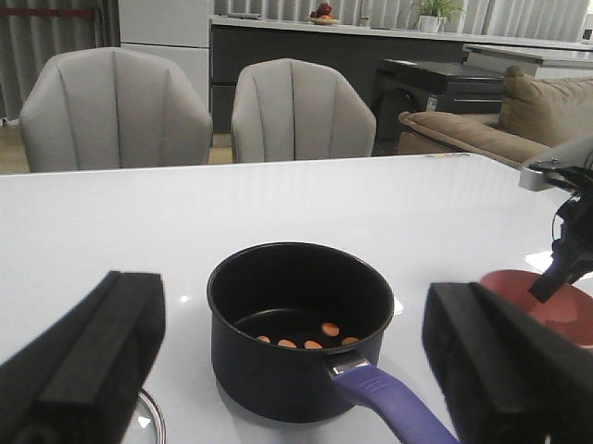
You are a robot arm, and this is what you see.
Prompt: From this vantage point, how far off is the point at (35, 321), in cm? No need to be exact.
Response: 47cm

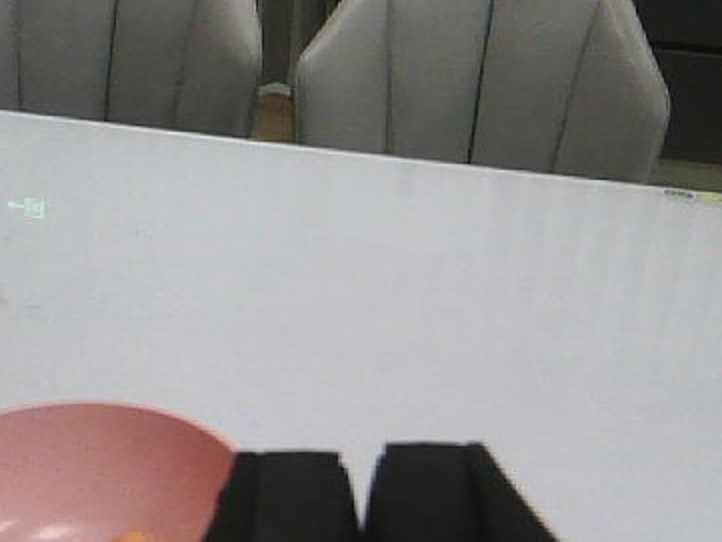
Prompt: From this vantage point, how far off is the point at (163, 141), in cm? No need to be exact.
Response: 90cm

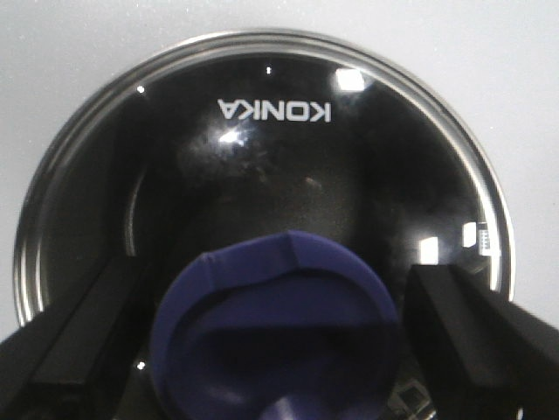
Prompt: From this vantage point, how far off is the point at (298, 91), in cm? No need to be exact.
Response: 16cm

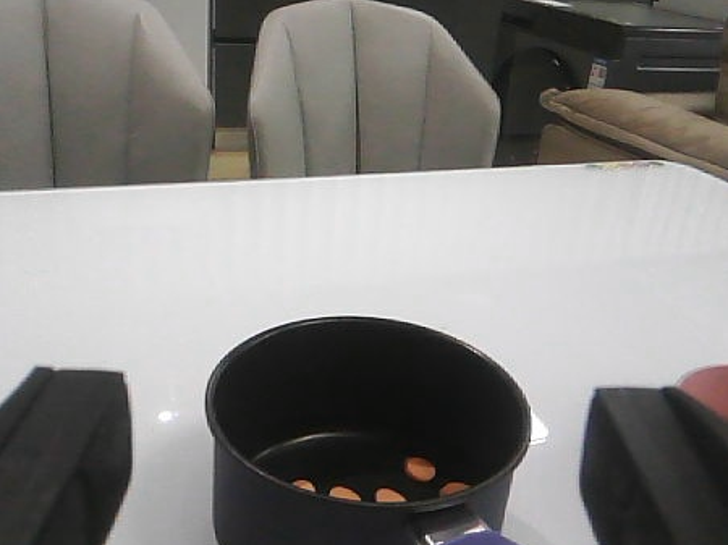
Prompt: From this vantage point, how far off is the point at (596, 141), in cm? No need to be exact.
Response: 180cm

